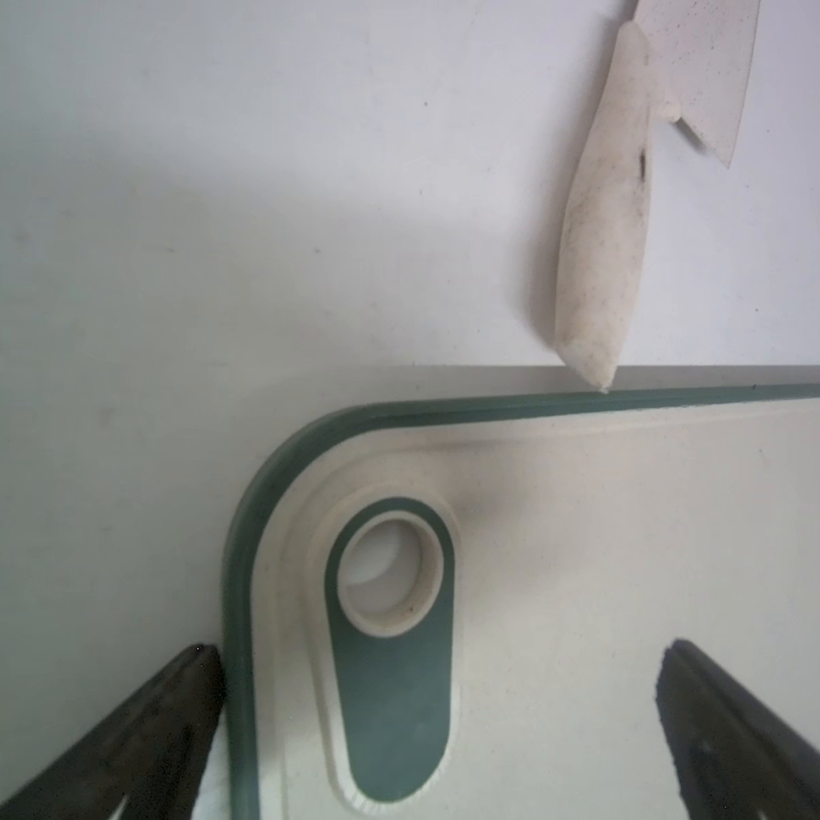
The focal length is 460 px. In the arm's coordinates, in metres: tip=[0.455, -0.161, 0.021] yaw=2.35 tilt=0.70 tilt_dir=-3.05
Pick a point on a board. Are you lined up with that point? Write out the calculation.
Board: at (644, 568)
Where the gripper would land if lowered straight down: (424, 645)
Error right in the image ≈ 0.078 m
Error up in the image ≈ 0.004 m
Image right, in the arm's axes = (cos(yaw), sin(yaw)) = (cos(2.35), sin(2.35)) = (-0.703, 0.711)
Image up, in the arm's axes = (-sin(yaw), cos(yaw)) = (-0.711, -0.703)
Move = error right * image right + error up * image up = 0.078 * (-0.703, 0.711) + 0.004 * (-0.711, -0.703) = (-0.058, 0.053) m
Target = tip + move = (0.455, -0.161) + (-0.058, 0.053) = (0.397, -0.108) m
Distance to move = sqrt((-0.058)^2 + 0.053^2) = 0.079 m
Lined up (within 0.02 m)? 0.079 >= 0.02, so no
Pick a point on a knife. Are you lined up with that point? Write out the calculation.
Knife: at (599, 234)
Where the gripper would land if lowered straight down: (424, 645)
Error right in the image ≈ 0.059 m
Error up in the image ≈ 0.099 m
Image right, in the arm's axes = (cos(yaw), sin(yaw)) = (cos(2.35), sin(2.35)) = (-0.703, 0.711)
Image up, in the arm's axes = (-sin(yaw), cos(yaw)) = (-0.711, -0.703)
Move = error right * image right + error up * image up = 0.059 * (-0.703, 0.711) + 0.099 * (-0.711, -0.703) = (-0.112, -0.028) m
Target = tip + move = (0.455, -0.161) + (-0.112, -0.028) = (0.343, -0.189) m
Distance to move = sqrt((-0.112)^2 + (-0.028)^2) = 0.115 m
Lined up (within 0.02 m)? 0.115 >= 0.02, so no
